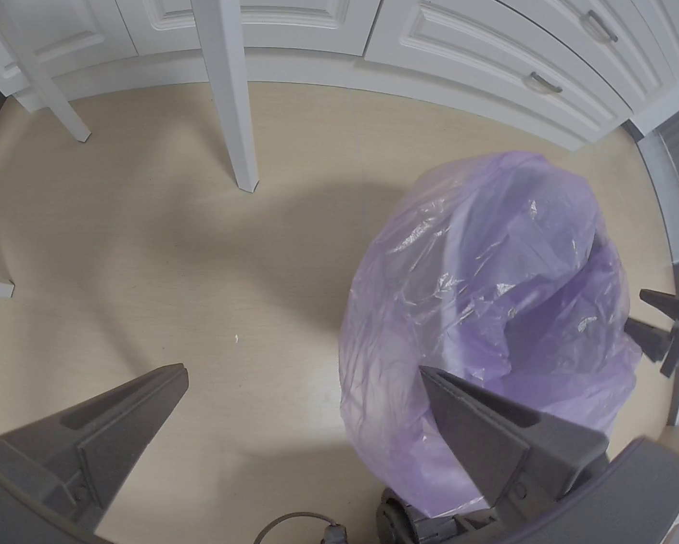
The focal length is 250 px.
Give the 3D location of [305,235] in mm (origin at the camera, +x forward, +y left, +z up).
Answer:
(359, 49, 53)

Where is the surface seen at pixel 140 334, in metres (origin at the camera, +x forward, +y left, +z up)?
(0.278, 0.273, -0.095)

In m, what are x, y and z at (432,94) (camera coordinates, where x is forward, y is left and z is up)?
(0.449, -0.212, 0.369)

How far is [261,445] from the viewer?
11.71 inches

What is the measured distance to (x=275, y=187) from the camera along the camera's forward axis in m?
0.359

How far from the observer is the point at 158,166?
317 mm

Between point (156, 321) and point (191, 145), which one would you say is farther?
point (191, 145)

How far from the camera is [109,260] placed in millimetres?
278

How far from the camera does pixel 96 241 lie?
0.274 meters

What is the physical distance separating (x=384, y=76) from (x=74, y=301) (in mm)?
674

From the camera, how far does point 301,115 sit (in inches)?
15.49

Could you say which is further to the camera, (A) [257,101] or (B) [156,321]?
(A) [257,101]

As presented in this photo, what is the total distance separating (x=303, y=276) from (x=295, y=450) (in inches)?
9.75

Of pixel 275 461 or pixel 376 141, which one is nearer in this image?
pixel 275 461

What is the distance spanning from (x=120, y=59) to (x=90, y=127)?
0.488 ft

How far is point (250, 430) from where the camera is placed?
0.298m

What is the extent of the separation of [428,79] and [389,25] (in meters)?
0.153

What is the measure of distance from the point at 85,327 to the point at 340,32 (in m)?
0.612

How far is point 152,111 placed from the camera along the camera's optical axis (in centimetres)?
32.5

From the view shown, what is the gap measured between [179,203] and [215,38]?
0.263 metres

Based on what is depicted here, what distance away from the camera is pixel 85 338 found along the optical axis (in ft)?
0.823
